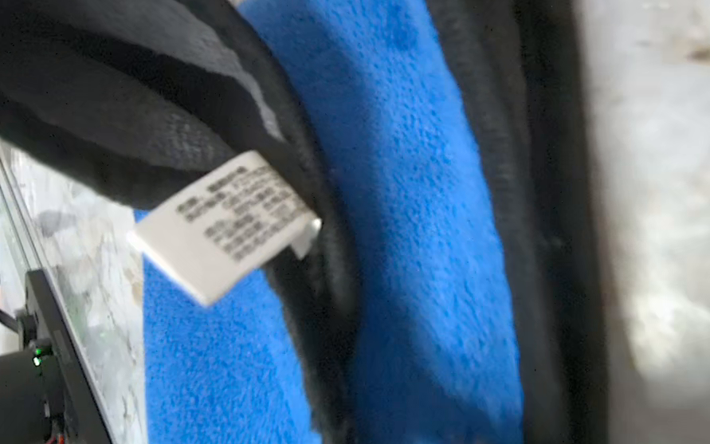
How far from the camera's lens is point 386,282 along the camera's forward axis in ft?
0.330

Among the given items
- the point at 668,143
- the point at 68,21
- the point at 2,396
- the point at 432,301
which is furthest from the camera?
the point at 2,396

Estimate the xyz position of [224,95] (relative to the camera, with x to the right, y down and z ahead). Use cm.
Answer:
(-2.4, -2.3, 11.0)

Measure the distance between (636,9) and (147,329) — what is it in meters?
0.151

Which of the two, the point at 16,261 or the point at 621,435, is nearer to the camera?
the point at 621,435

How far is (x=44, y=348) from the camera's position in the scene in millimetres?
417

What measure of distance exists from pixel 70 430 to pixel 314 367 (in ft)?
1.108

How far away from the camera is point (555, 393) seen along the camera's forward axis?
0.263 ft

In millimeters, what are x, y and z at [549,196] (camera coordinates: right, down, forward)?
(31, -4, 82)

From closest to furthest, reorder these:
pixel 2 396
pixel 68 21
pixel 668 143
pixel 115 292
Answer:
pixel 668 143
pixel 68 21
pixel 115 292
pixel 2 396

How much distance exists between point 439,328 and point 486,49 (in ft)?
0.144

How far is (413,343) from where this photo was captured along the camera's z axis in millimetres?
97

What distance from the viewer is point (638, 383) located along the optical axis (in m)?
0.079

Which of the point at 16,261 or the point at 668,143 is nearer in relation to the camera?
the point at 668,143

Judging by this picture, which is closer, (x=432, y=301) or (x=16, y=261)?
(x=432, y=301)

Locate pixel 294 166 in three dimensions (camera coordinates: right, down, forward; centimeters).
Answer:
(-1.0, -1.0, 10.0)

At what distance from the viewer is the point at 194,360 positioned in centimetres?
15.3

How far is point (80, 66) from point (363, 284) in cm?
6.8

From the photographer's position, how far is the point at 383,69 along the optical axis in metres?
0.094

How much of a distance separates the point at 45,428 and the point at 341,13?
0.390m

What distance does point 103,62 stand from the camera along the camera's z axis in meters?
0.117

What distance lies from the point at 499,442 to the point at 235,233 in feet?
0.170

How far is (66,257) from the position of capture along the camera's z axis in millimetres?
414
